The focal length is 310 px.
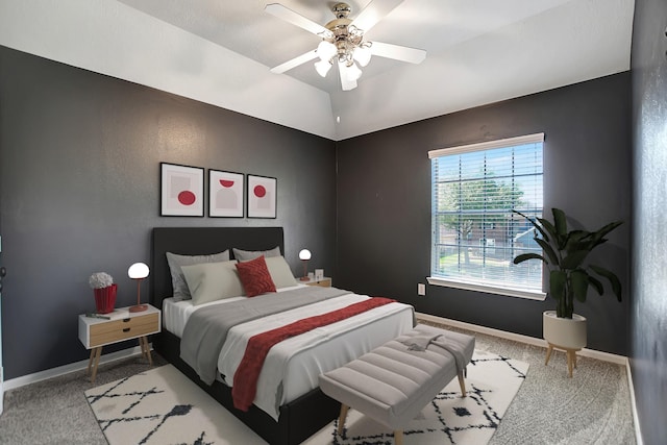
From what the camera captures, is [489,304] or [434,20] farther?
[489,304]

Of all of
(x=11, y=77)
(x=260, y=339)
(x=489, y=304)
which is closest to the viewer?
(x=260, y=339)

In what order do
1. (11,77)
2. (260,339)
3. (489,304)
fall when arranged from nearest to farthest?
(260,339)
(11,77)
(489,304)

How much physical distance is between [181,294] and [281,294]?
40.1 inches

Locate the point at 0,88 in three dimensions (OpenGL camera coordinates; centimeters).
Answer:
(-263, 106, -243)

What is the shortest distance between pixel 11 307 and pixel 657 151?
4.26m

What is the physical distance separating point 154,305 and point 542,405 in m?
3.57

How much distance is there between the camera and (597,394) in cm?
238

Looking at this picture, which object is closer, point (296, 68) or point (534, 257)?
point (534, 257)

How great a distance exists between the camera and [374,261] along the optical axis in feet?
15.9

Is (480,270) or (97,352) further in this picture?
(480,270)

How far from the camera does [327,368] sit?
2.04 metres

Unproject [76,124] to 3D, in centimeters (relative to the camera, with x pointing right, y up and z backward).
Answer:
(-232, 88, -278)

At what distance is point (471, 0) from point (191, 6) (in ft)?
7.80

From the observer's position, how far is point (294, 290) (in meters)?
3.41

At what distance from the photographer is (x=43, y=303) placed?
8.62 ft

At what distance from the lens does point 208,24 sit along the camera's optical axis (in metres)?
2.94

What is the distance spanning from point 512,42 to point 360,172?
2.60m

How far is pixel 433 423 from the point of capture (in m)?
2.07

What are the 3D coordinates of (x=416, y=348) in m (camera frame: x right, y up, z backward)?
(0.57, -0.87, -2.13)

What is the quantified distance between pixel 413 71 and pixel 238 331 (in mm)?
3430

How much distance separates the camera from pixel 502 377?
2.67m

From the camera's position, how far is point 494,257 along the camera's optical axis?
146 inches
